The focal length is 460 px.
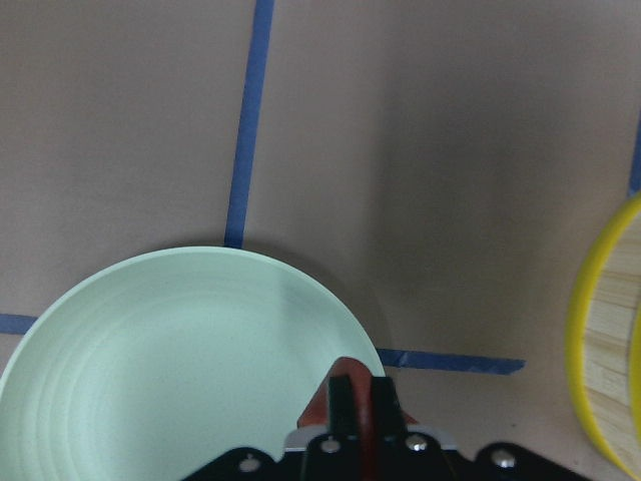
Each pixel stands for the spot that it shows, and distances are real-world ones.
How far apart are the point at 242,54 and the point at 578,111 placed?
0.21m

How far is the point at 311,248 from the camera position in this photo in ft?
0.91

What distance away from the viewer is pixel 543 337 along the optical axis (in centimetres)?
30.3

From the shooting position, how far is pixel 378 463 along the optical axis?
11.2 cm

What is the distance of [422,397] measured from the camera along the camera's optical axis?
0.29m

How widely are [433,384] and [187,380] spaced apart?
0.491 ft

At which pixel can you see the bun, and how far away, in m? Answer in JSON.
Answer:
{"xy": [318, 404], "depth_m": 0.150}

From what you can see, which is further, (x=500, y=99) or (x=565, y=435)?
(x=565, y=435)

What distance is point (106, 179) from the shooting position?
0.843 feet

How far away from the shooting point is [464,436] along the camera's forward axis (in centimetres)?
29.8

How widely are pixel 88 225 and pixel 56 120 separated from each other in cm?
5.9

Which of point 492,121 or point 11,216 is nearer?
point 11,216

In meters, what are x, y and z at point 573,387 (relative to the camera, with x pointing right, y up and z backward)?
(0.156, -0.090, -0.289)

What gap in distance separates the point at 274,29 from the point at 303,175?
0.278 ft

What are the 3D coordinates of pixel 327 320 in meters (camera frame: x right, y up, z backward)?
(0.002, -0.043, -0.259)

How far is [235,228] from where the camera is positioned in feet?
0.88

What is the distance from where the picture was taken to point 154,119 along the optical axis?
259 millimetres

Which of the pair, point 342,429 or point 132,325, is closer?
point 342,429
